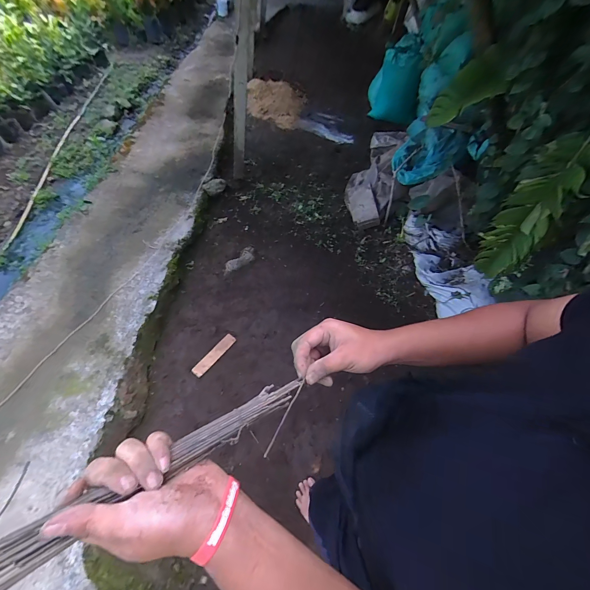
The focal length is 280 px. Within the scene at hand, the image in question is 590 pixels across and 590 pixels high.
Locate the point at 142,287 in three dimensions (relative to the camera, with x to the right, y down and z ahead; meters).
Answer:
(-0.921, -0.047, 1.684)

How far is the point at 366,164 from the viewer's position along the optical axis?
8.570 ft

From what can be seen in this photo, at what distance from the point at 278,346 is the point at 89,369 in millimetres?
959

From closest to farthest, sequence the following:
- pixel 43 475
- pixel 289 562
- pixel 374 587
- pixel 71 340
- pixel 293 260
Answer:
pixel 289 562, pixel 374 587, pixel 43 475, pixel 71 340, pixel 293 260

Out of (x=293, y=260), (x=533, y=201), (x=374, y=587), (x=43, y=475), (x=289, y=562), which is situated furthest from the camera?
(x=293, y=260)

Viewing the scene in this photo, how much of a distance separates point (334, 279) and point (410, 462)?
148.0cm

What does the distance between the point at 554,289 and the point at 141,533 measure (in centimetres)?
135.7

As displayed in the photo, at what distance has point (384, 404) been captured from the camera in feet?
1.494

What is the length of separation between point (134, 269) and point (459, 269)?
6.632 feet

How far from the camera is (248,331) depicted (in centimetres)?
161.0

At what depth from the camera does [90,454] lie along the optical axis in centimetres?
117.6

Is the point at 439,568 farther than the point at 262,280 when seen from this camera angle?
No

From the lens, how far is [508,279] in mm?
1397

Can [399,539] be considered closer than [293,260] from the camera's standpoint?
Yes

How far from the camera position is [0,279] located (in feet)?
6.273

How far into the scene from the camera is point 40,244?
6.853 feet

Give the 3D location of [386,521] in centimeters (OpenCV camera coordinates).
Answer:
(12.9, 32.0, 39.5)

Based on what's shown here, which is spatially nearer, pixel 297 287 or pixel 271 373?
pixel 271 373

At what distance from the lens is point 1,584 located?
0.675 feet

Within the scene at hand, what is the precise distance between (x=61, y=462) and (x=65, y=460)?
0.045ft

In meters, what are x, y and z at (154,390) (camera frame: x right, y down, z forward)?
(-0.721, 0.488, 1.430)

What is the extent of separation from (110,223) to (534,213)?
2447 millimetres

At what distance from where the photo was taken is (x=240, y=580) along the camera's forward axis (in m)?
0.229
